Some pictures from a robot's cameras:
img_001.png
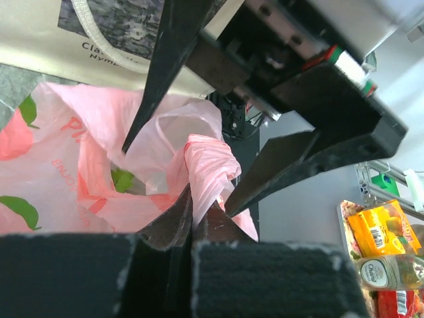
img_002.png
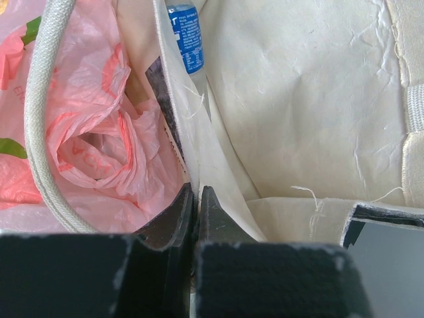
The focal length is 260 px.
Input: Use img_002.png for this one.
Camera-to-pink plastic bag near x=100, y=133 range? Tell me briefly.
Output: It's roughly 28.2 centimetres from the lens.
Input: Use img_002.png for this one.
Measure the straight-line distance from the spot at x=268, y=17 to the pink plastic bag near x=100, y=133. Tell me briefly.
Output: roughly 22.4 centimetres
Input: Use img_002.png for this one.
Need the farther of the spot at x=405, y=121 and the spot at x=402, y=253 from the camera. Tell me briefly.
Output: I think the spot at x=402, y=253.
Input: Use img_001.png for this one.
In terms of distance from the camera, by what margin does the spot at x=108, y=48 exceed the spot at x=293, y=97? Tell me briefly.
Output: The spot at x=108, y=48 is 15.2 centimetres farther back.
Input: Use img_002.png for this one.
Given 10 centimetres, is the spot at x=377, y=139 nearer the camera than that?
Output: no
